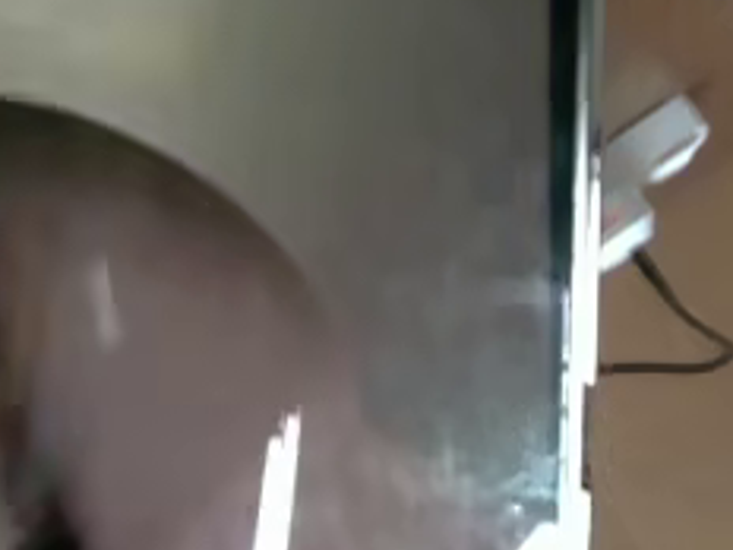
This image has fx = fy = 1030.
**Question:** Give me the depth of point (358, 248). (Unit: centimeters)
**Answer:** Depth: 6.1 cm.

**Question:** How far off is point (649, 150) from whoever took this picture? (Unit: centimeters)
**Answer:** Roughly 58.1 cm.

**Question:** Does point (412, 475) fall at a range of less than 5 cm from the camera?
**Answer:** no

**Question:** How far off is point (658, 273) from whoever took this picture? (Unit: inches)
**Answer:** Roughly 39.2 in from the viewpoint.

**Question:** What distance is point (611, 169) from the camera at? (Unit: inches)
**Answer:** Approximately 22.8 in.

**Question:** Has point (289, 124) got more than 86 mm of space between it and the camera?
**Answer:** no

